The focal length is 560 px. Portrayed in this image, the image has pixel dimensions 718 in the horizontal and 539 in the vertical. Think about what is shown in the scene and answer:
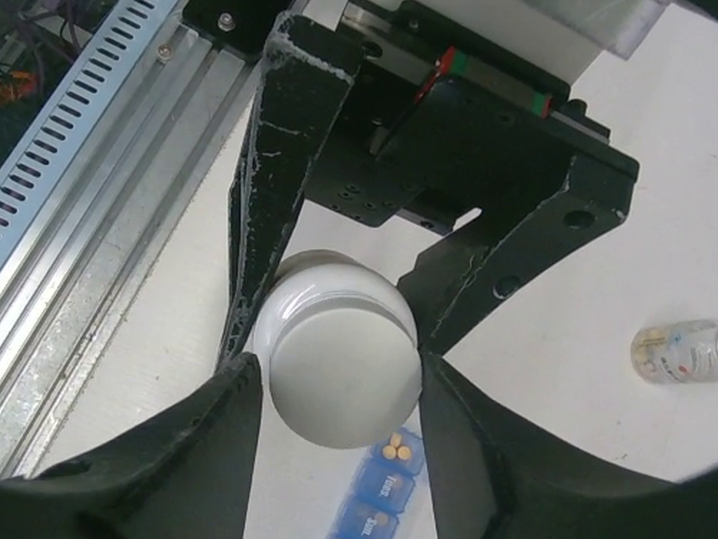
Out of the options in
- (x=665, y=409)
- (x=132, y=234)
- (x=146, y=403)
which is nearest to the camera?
(x=146, y=403)

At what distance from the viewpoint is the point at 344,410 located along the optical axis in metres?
0.141

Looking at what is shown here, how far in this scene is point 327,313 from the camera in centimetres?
13.7

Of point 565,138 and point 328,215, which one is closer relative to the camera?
point 565,138

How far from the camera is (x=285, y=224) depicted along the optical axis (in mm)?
163

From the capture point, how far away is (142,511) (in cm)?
5.9

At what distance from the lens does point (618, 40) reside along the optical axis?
0.313 ft

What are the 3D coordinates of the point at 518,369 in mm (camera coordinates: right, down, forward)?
(130, 82, 457)

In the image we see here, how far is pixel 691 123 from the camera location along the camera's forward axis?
566 mm

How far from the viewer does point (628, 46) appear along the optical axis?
96 mm

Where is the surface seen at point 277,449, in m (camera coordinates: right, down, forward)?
(-0.059, 0.130, 0.396)

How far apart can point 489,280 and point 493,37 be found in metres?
0.068

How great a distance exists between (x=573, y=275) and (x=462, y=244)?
340mm

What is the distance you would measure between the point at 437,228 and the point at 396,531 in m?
0.276

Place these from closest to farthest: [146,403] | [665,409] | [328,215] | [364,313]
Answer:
1. [364,313]
2. [146,403]
3. [328,215]
4. [665,409]

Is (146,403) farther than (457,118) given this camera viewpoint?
Yes

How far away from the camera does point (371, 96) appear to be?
6.34 inches

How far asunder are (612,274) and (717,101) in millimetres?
238

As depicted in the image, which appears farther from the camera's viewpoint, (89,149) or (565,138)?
(89,149)

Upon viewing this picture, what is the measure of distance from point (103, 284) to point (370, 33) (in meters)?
0.324

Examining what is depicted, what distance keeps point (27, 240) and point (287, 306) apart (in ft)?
1.051

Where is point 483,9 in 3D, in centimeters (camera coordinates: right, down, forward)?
(2.9, -6.1, 13.5)

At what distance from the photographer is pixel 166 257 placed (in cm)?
41.1
